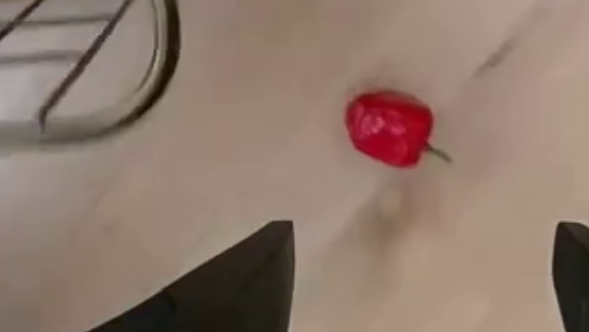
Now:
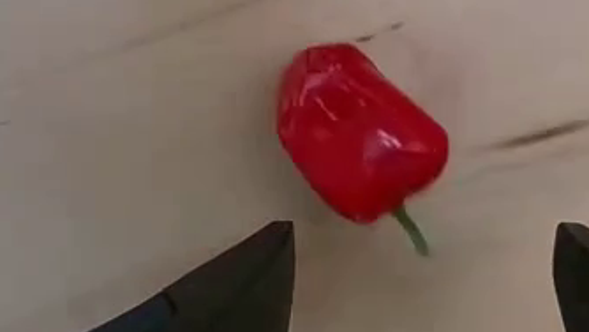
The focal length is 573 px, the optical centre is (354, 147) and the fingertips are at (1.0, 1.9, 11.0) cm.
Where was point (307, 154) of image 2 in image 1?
[363, 144]
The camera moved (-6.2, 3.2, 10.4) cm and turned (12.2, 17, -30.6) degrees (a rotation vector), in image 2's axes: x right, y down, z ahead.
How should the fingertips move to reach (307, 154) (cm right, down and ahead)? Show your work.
In image 1: (363, 144)
Lens distortion: small
Without the rotation = (363, 144) rotated by (-12.2, -17, 30.6) degrees = (161, 224)
Disparity in x = 161 - 307 = -146 px
Pixels from centre = 161 - 354 = -193 px
Depth = (focal length * move right - pixels from centre * move ahead) / disparity = (573 * (-6.2) - (-193) * 10.4) / (-146) = (-3552.6 - (-2007.2)) / (-146) = -1545.4 / (-146) = 10.6 cm
Right of the camera = (x - centre x) * depth / focal length = (307 - 354) * 10.6 / 573 = -0.9 cm
Down from the camera = (y - centre y) * depth / focal length = (154 - 147) * 10.6 / 573 = 0.1 cm
Offset = (right, down, depth) - fingertips = (-0.9, 0.1, 10.6) - (1.0, 1.9, 11.0) = (-1.9, -1.8, -0.4) cm
Is that point where the fingertips would close? no
